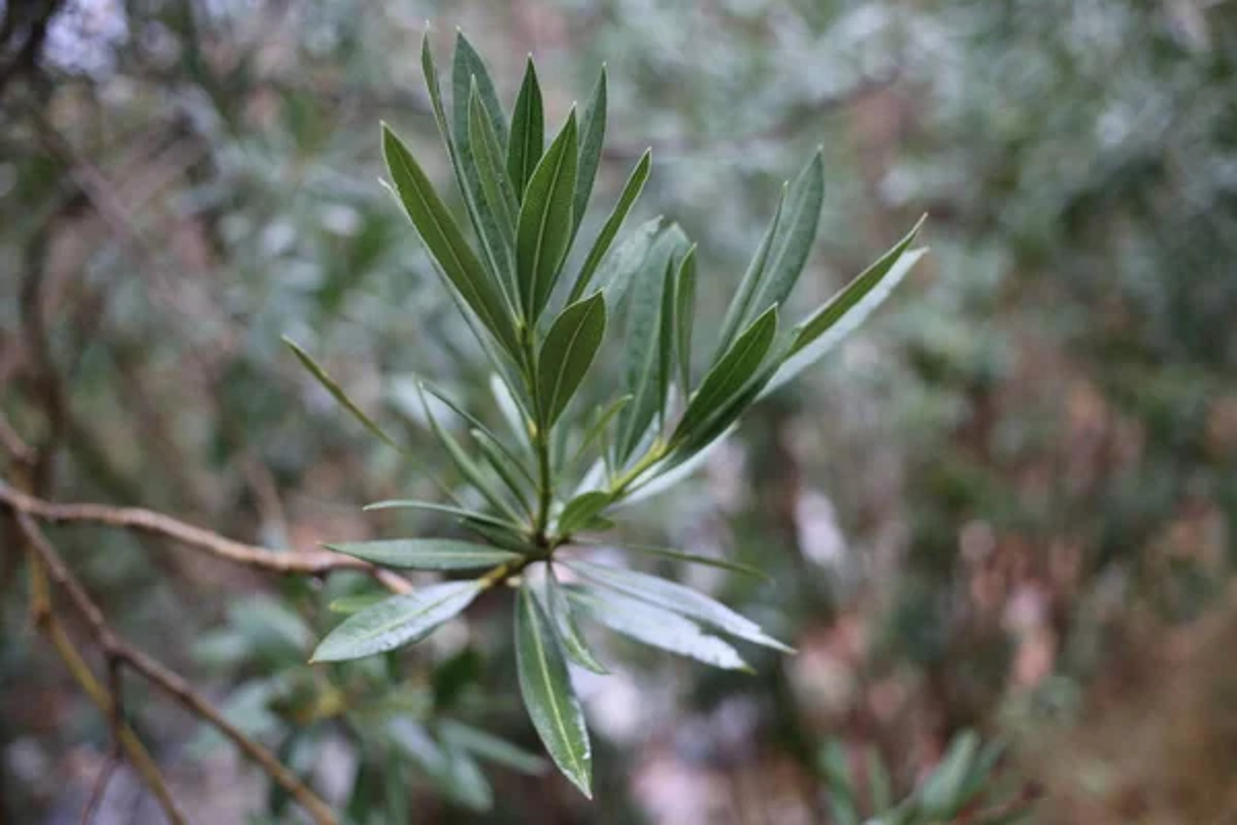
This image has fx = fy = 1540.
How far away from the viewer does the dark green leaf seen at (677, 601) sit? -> 46.1 centimeters, roughly.
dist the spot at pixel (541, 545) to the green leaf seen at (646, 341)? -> Just about 7.0 centimeters.
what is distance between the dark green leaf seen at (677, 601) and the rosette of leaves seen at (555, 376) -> Close to 9.2 centimeters.
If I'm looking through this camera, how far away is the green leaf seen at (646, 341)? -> It's roughly 46.3 centimeters from the lens.
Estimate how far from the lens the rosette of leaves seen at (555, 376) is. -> Roughly 40.8 centimeters.
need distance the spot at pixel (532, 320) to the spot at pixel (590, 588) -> It comes to 10.3 centimeters.
